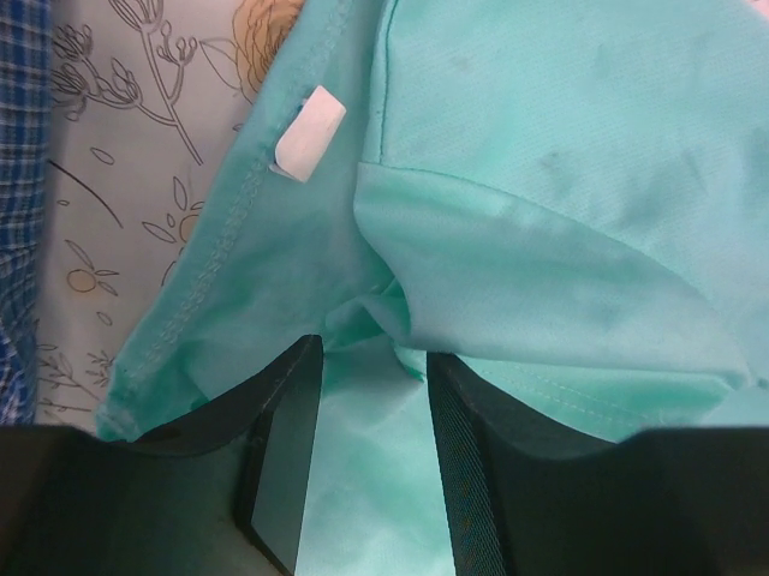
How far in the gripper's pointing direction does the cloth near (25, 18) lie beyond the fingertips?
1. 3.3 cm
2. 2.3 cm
1.
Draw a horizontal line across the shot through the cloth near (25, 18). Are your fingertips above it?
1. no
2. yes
1.
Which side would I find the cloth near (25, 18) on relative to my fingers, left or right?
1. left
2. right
1.
